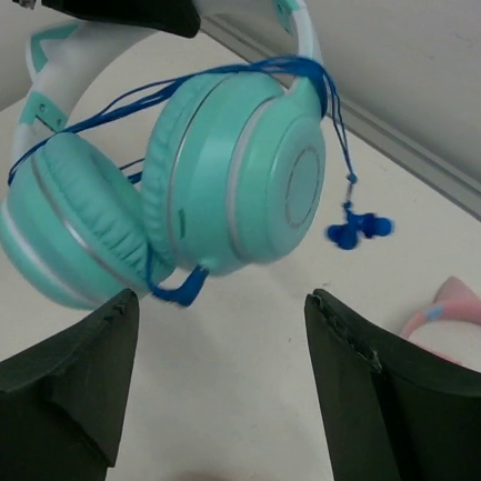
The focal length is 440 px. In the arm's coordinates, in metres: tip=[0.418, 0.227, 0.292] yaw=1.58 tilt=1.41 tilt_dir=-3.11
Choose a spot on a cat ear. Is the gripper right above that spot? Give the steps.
Cat ear: at (452, 290)
Spot straight below the gripper: (262, 434)
Offset right in the image ≈ 0.199 m
Offset up in the image ≈ 0.125 m
Image right, in the arm's axes = (cos(yaw), sin(yaw)) = (cos(1.58), sin(1.58)) = (-0.009, 1.000)
Image up, in the arm's axes = (-sin(yaw), cos(yaw)) = (-1.000, -0.009)
Move = offset right * image right + offset up * image up = 0.199 * (-0.009, 1.000) + 0.125 * (-1.000, -0.009) = (-0.127, 0.198) m
Goal = tip + move = (0.418, 0.227) + (-0.127, 0.198) = (0.291, 0.425) m
Distance to move = sqrt((-0.127)^2 + 0.198^2) = 0.235 m
Lined up (within 0.02 m)? 0.235 >= 0.02, so no
